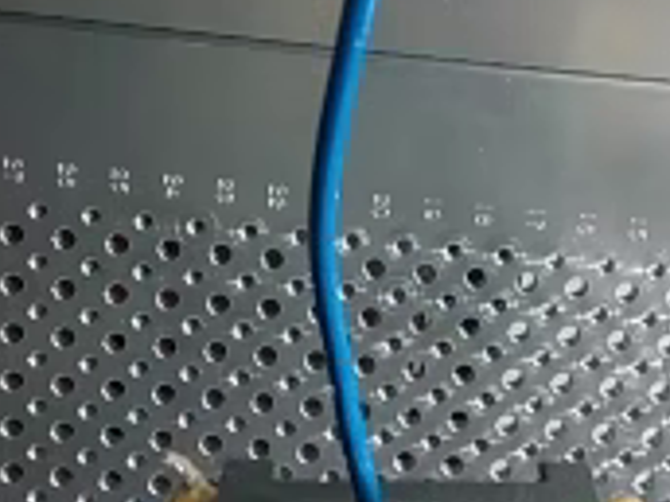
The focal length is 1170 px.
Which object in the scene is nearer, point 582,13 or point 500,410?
point 582,13

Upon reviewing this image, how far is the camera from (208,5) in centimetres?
43.8

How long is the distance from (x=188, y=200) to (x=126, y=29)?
0.216 feet

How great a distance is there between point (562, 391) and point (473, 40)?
142 millimetres

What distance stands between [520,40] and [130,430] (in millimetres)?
216

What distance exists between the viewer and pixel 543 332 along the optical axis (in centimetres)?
46.0

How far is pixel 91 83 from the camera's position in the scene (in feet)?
1.465

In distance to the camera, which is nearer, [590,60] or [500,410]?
[590,60]

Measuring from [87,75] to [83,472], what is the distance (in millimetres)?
159

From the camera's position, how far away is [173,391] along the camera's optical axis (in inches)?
18.60

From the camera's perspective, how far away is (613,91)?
43.8 cm

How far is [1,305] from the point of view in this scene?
467mm

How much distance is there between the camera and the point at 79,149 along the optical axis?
1.484 feet

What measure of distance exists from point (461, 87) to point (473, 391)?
12.0 cm

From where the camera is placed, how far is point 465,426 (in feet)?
1.543

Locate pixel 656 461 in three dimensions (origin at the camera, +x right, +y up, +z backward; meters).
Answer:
(0.132, -0.086, -0.470)

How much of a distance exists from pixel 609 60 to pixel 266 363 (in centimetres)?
17.6

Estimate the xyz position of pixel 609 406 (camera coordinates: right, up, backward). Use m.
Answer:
(0.111, -0.063, -0.466)

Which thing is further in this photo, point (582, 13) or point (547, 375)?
point (547, 375)

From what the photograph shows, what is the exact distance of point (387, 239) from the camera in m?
0.455

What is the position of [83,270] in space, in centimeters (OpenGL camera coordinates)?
(-9.7, -0.8, -46.2)
